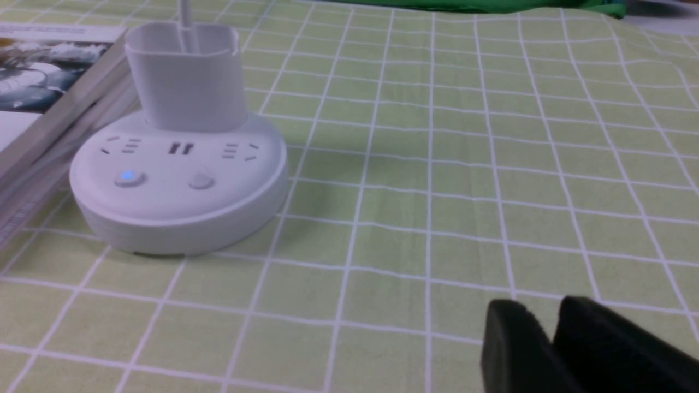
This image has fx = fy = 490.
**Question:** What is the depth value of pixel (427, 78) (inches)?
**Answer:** 18.7 inches from the camera.

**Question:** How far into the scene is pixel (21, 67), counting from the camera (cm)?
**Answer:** Estimated at 37.5 centimetres.

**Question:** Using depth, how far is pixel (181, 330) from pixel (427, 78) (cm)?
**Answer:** I get 32.7 centimetres.

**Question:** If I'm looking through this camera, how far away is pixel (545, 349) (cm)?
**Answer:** About 8.7 centimetres from the camera.

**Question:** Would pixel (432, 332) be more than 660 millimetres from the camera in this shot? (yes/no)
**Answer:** no

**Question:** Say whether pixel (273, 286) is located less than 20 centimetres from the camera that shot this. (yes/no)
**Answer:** no

